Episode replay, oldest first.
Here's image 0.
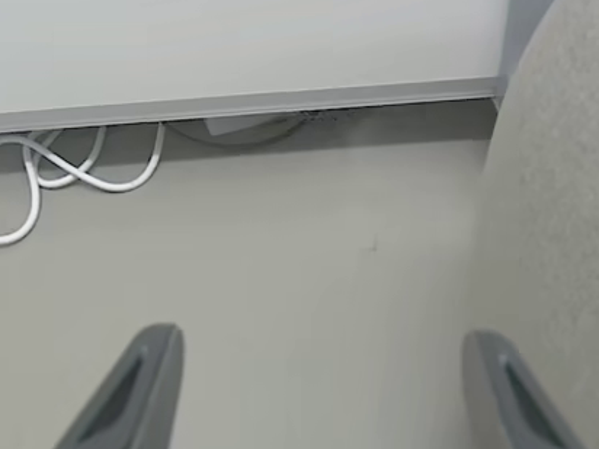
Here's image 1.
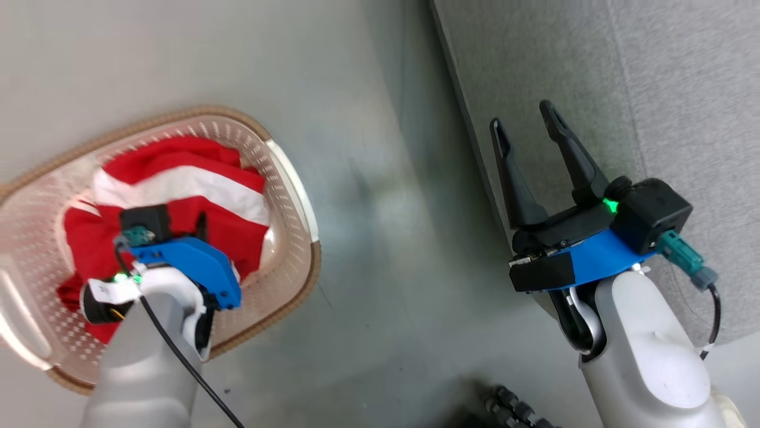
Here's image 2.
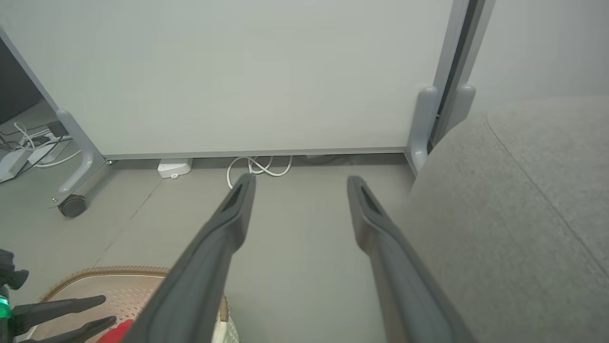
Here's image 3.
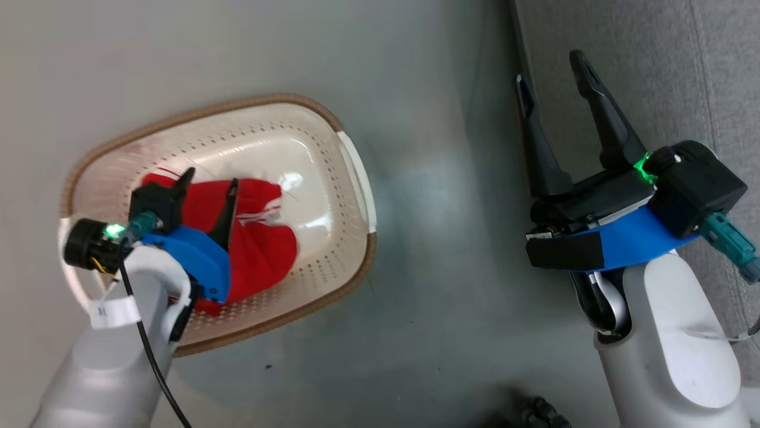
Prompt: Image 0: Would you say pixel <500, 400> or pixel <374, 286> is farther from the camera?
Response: pixel <374, 286>

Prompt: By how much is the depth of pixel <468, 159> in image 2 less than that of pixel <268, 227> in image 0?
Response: 42.2cm

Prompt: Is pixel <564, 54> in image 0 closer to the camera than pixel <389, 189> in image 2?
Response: yes

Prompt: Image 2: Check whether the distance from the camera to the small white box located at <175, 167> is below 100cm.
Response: yes

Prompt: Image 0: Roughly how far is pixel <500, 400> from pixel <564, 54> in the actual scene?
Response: 21.2cm

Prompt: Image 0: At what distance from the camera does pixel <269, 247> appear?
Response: 62.6cm

